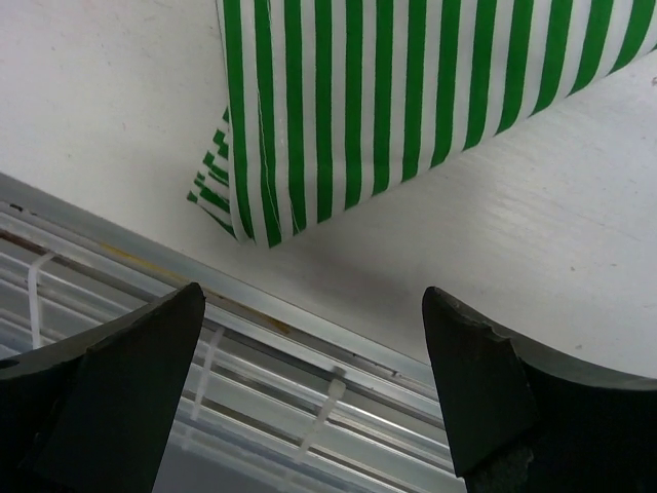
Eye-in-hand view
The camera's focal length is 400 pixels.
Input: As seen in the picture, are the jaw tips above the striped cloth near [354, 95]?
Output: No.
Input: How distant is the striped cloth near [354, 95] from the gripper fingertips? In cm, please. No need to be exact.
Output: About 7 centimetres straight-line.
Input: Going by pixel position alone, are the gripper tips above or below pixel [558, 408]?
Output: In the photo, the gripper tips are above pixel [558, 408].
